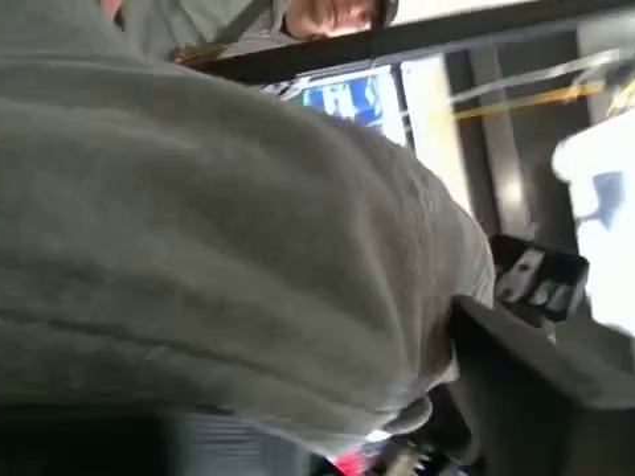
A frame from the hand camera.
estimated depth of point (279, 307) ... 6.8 cm.
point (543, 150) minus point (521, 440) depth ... 288.6 cm.
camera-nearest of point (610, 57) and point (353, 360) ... Point (353, 360).
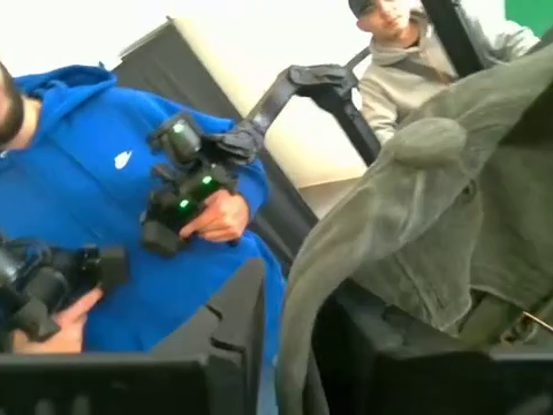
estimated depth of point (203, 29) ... 290.5 cm.
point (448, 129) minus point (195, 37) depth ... -287.3 cm.
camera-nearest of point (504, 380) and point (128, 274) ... Point (504, 380).
